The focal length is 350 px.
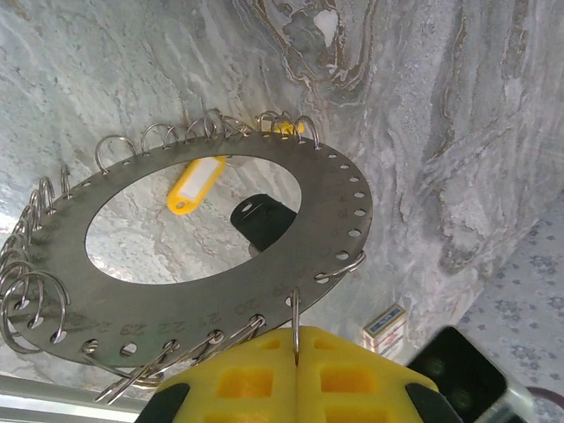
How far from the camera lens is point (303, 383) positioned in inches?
2.42

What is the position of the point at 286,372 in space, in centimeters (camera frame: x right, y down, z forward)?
(0.0, 3.0, 6.5)

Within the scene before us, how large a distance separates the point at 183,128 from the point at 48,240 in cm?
9.4

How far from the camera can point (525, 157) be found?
0.487 metres

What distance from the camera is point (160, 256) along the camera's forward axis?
0.226 metres

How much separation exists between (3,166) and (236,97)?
0.405 ft

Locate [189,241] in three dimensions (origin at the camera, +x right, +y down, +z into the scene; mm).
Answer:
(-65, 20, 234)

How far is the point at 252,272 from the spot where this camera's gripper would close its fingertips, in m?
0.025

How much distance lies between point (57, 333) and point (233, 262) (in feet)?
0.537

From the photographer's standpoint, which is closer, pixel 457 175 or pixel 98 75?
pixel 98 75

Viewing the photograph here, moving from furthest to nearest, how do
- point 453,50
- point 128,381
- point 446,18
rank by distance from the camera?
point 453,50 → point 446,18 → point 128,381

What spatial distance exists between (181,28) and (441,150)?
0.284 metres

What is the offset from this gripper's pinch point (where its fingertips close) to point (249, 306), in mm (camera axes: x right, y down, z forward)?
(-12, -8, 5)

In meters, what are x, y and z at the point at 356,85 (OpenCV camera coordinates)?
(0.053, -0.095, 0.259)

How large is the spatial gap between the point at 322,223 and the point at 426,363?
10.0 cm

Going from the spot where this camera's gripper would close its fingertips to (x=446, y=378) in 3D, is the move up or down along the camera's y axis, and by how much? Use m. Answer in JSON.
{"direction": "down", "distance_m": 0.041}

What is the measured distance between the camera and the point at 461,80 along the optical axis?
0.328m

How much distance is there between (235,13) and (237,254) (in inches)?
6.26

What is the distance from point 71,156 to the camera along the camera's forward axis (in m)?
0.173

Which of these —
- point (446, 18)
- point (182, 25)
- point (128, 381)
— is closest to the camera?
point (128, 381)

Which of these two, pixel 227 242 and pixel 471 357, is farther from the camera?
pixel 227 242

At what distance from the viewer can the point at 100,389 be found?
0.243m

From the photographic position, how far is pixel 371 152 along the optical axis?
11.77 inches

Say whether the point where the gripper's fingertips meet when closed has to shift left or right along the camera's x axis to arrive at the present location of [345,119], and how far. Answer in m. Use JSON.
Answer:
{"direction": "right", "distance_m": 0.044}

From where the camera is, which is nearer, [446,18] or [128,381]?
[128,381]

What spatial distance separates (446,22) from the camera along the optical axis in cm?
28.4

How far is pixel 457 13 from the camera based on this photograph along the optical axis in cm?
28.7
